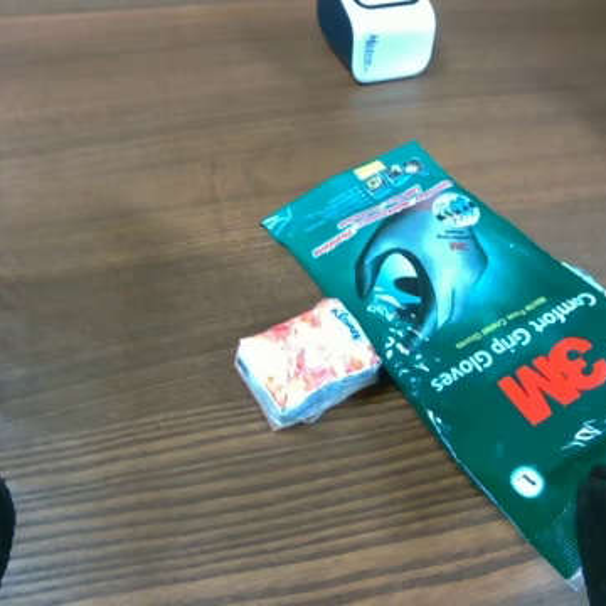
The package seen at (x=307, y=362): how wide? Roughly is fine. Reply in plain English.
Just about 0.07 m.
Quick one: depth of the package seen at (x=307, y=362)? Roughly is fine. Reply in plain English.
Roughly 0.31 m.
